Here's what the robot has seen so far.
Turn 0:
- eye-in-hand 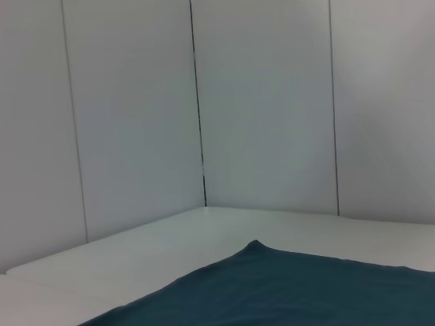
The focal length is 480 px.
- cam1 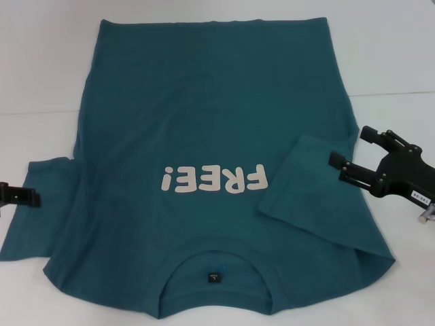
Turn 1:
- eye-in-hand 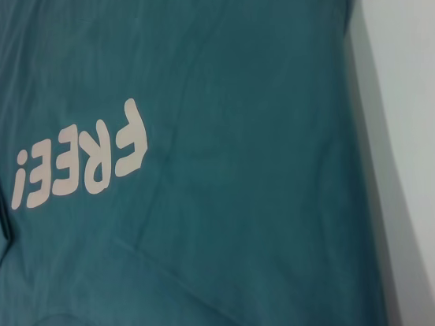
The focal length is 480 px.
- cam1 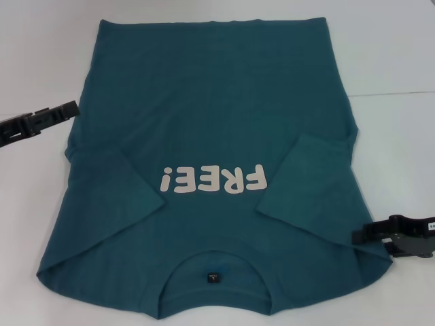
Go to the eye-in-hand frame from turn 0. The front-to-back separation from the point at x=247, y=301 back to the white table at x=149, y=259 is 9.3 inches.
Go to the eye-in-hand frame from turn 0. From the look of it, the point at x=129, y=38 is 44.8 inches from the camera.
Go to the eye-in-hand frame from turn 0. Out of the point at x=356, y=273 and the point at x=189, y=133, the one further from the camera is the point at x=189, y=133.
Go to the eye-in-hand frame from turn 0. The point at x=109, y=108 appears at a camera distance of 43.1 inches.
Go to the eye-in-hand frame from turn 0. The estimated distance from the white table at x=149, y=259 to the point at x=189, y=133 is 19.7 inches.
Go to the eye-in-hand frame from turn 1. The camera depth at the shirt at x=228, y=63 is 10.3 inches.
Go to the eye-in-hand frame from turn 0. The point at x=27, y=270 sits 34.4 inches from the camera.
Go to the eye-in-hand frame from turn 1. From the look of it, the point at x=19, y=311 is 14.6 inches from the camera.
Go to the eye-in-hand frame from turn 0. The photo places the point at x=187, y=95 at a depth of 50.7 inches.
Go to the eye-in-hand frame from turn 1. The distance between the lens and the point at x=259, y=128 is 9.4 inches.
